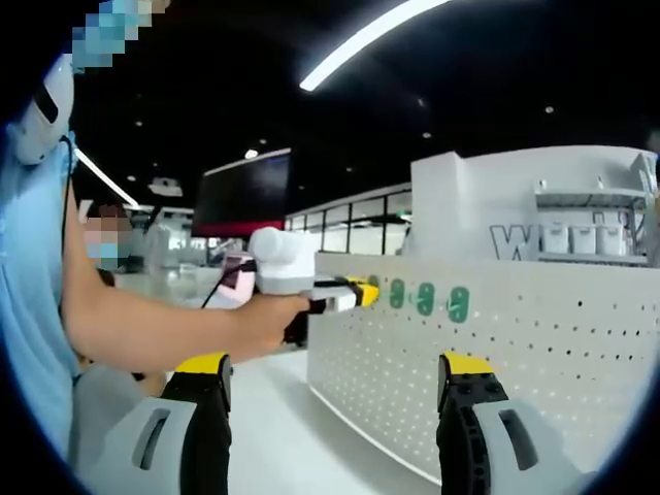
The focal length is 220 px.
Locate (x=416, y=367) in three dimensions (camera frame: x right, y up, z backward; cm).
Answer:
(11.9, -16.2, -27.1)

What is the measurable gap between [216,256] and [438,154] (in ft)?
14.964

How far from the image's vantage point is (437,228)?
248.7cm

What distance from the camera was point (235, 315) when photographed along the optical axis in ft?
0.707

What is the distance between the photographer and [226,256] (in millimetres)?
1057

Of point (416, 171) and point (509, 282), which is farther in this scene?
point (416, 171)

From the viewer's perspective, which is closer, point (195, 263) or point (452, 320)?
point (452, 320)

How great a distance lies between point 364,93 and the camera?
5.938ft

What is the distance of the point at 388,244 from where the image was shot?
3.982 meters

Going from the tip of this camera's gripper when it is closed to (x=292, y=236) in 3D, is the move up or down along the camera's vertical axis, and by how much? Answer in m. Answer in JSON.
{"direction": "up", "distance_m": 0.076}

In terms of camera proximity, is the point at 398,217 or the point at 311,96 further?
the point at 398,217

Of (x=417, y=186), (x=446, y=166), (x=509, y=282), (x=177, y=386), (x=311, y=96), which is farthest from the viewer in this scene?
(x=417, y=186)

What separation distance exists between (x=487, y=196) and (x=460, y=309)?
268.8 cm

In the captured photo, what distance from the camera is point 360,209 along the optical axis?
4.504 m

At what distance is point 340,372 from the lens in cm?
41.4

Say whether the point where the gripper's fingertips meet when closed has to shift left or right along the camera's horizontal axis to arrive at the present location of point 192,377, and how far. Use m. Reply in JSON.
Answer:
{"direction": "left", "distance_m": 0.074}

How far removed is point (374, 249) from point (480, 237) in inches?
85.03

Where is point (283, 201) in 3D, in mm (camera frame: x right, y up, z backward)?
(-181, 192, -746)

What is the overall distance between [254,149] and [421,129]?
2372 mm

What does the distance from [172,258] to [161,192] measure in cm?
170.9

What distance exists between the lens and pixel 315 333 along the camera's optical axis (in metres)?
0.509

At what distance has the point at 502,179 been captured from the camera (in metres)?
1.932

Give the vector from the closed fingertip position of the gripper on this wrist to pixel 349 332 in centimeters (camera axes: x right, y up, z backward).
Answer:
(1.8, -9.3, -27.4)

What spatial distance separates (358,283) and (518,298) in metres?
0.232

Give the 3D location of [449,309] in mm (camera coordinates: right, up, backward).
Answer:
(145, -68, -242)

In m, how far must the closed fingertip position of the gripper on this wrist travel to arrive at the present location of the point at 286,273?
0.131

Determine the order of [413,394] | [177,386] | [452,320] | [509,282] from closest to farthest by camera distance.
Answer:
[177,386] < [509,282] < [452,320] < [413,394]
